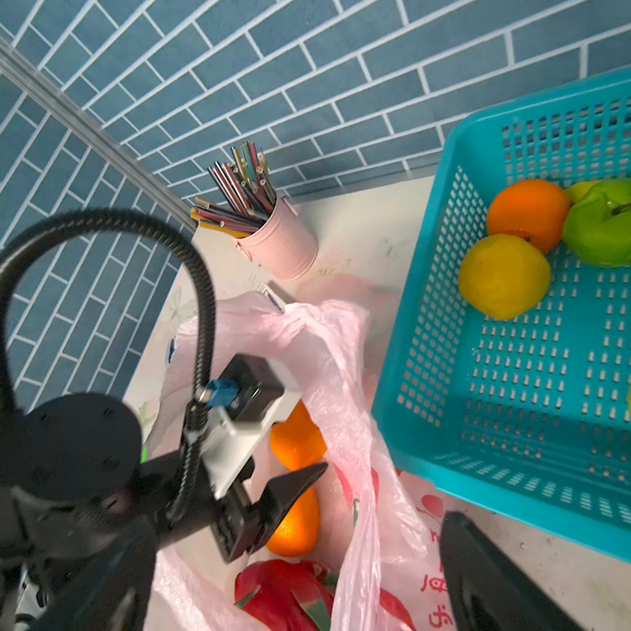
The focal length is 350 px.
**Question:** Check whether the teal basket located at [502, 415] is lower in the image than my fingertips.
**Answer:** No.

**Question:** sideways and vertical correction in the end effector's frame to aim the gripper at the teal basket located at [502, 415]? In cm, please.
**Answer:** It's 20.7 centimetres to the right and 13.6 centimetres down in the gripper's frame.

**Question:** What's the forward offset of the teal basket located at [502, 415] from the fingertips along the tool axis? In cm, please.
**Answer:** 21.0 centimetres ahead.

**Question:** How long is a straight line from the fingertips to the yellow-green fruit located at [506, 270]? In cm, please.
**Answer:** It's 32.0 centimetres.

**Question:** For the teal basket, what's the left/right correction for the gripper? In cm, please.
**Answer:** 20.7 centimetres to the right, approximately.

